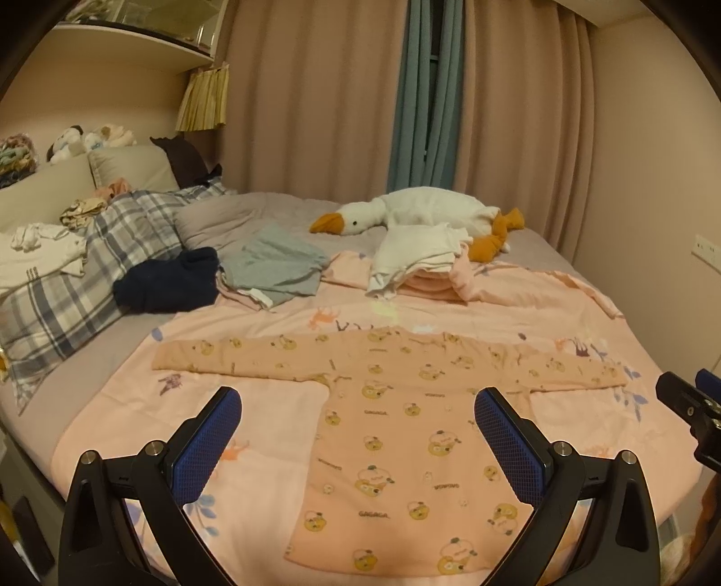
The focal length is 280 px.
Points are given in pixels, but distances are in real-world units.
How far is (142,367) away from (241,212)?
76.4cm

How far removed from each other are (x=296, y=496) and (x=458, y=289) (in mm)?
590

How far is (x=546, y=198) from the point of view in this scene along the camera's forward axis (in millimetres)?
1270

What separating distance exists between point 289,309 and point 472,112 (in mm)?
1362

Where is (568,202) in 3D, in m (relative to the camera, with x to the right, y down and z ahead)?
(1.283, -0.658, 1.252)

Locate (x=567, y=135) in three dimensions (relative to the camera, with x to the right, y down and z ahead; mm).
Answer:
(1240, -1036, 1057)

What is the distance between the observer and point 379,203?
43.55 inches

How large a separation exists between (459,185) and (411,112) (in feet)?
1.56

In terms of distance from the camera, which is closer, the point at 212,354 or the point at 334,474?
the point at 334,474

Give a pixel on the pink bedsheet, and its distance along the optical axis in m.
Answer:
(266, 419), 0.365 m

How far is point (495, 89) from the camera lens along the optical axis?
1.01 m

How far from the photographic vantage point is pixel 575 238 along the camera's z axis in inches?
52.97

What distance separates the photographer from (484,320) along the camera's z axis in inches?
25.29

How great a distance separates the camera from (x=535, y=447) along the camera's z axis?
64 millimetres

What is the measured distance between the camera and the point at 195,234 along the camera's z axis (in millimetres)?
780

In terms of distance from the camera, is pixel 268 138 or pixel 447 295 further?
pixel 268 138

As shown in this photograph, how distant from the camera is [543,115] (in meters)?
1.02

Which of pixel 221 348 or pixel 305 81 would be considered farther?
pixel 305 81
